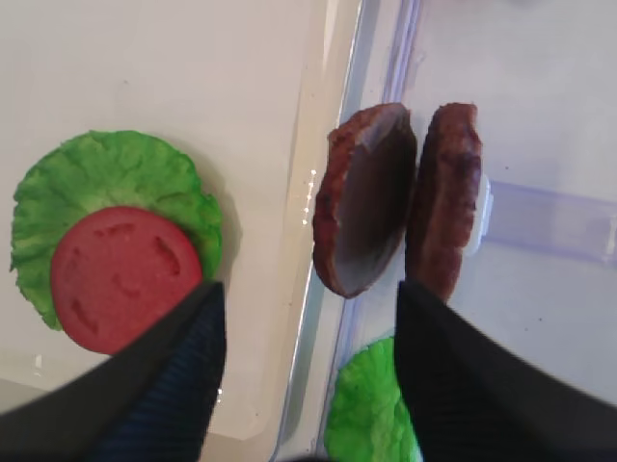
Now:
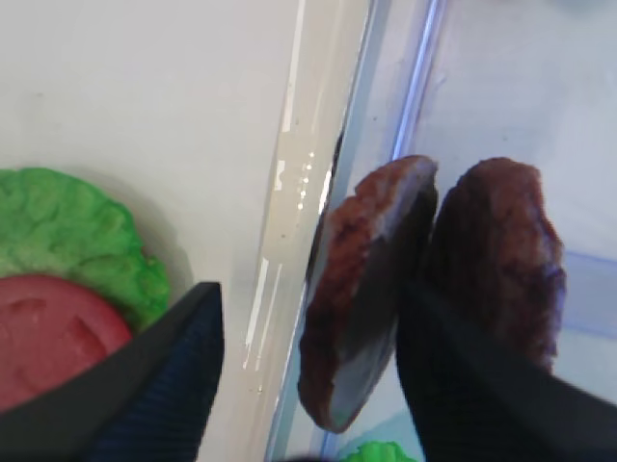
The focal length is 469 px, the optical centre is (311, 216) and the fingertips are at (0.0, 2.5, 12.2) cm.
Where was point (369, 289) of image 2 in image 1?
[357, 183]
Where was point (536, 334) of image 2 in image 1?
[461, 195]
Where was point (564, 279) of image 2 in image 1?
[480, 162]
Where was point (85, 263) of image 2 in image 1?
[161, 199]
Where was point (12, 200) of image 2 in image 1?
[109, 154]
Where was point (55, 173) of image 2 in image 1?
[140, 134]
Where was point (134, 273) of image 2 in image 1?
[196, 207]
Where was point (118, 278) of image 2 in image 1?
[184, 210]
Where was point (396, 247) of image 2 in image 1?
[378, 162]
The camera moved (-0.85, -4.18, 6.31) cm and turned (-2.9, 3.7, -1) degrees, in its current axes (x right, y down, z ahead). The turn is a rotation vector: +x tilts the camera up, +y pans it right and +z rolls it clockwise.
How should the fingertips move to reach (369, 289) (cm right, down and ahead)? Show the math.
In image 1: (357, 183)
Lens distortion: small
Corrected for the turn = (357, 183) rotated by (2.9, -3.7, 1) degrees = (327, 160)
Parallax in y = 160 - 289 = -129 px
Pixels from centre = 160 - 216 = -56 px
Depth = (focal length * move down - pixels from centre * move ahead) / parallax = (469 * (-4.18) - (-56) * 6.31) / (-129) = (-1960.42 - (-353.36)) / (-129) = -1607.06 / (-129) = 12.5 cm
Right of the camera = (x - centre x) * depth / focal length = (369 - 311) * 12.5 / 469 = 1.5 cm
Down from the camera = (y - centre y) * depth / focal length = (289 - 216) * 12.5 / 469 = 1.9 cm
Offset = (right, down, depth) - fingertips = (1.5, 1.9, 12.5) - (0.0, 2.5, 12.2) = (1.5, -0.6, 0.3) cm
Would closing now pinch that exact spot? yes
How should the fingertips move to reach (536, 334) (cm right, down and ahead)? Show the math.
In image 1: (461, 195)
Lens distortion: small
Corrected for the turn = (461, 195) rotated by (2.9, -3.7, 1) degrees = (429, 174)
Parallax in y = 174 - 334 = -160 px
Pixels from centre = 174 - 216 = -42 px
Depth = (focal length * move down - pixels from centre * move ahead) / parallax = (469 * (-4.18) - (-42) * 6.31) / (-160) = (-1960.42 - (-265.02)) / (-160) = -1695.4 / (-160) = 10.6 cm
Right of the camera = (x - centre x) * depth / focal length = (536 - 311) * 10.6 / 469 = 5.1 cm
Down from the camera = (y - centre y) * depth / focal length = (334 - 216) * 10.6 / 469 = 2.7 cm
Offset = (right, down, depth) - fingertips = (5.1, 2.7, 10.6) - (0.0, 2.5, 12.2) = (5.1, 0.2, -1.6) cm
Would closing now pinch that exact spot? no
